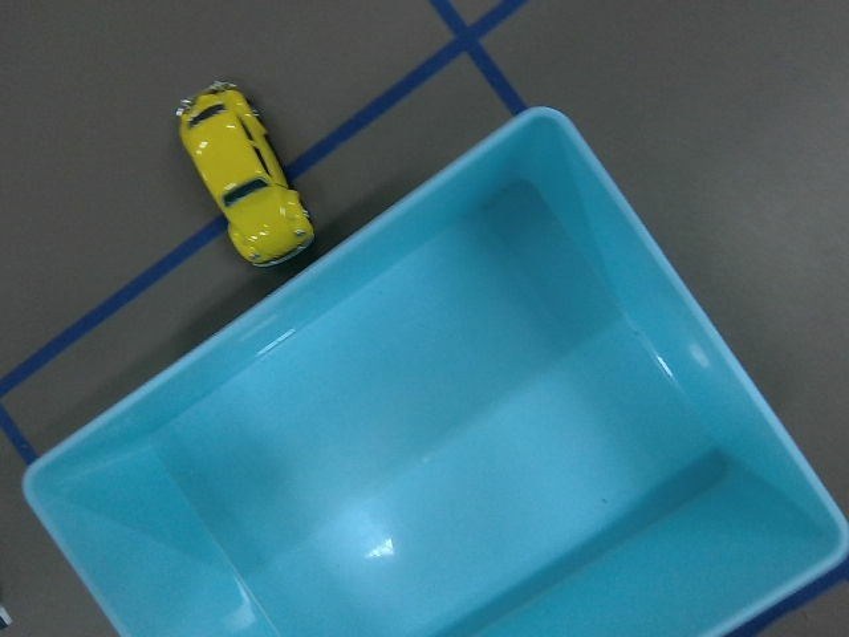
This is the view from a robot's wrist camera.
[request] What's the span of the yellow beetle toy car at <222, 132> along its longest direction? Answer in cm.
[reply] 11.4
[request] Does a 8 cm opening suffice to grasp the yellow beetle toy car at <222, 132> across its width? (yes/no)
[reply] Yes.
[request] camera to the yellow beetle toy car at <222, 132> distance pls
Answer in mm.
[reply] 358
